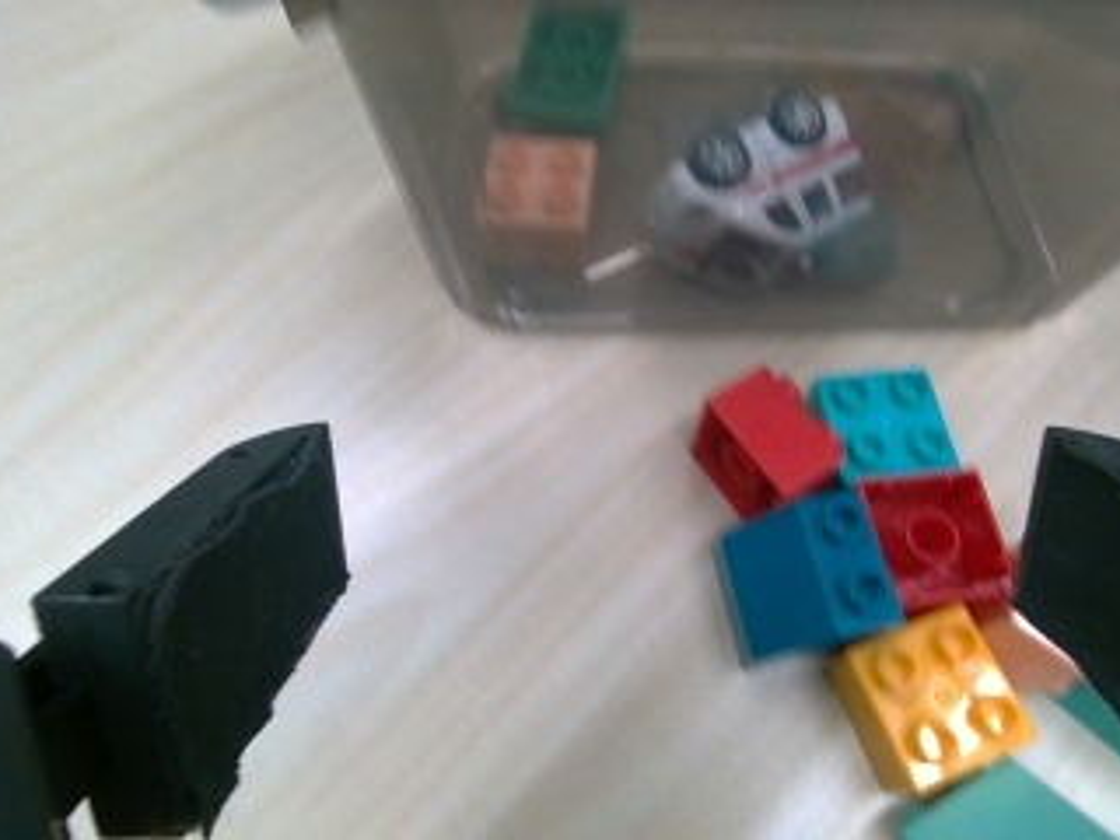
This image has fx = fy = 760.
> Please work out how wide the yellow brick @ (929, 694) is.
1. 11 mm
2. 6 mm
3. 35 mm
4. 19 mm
3.
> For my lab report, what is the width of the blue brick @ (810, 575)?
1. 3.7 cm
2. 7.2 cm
1.
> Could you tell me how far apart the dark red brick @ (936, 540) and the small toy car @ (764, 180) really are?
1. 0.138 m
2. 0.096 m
2.
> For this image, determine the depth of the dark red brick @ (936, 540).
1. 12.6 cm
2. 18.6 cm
2.
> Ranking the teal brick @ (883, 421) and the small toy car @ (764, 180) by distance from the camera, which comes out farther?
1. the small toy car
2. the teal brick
2.
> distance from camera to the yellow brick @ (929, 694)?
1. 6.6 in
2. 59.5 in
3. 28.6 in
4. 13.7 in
1.
